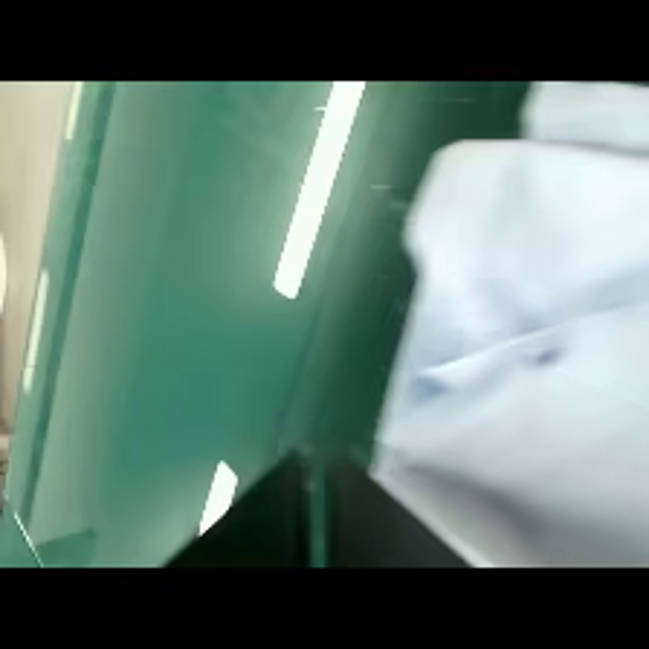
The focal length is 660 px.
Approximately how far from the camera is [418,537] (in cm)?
11.4

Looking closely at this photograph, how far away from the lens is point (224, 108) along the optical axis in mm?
322

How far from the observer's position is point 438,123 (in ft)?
0.739

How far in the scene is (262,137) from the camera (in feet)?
0.988

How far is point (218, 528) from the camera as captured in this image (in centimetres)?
12.0
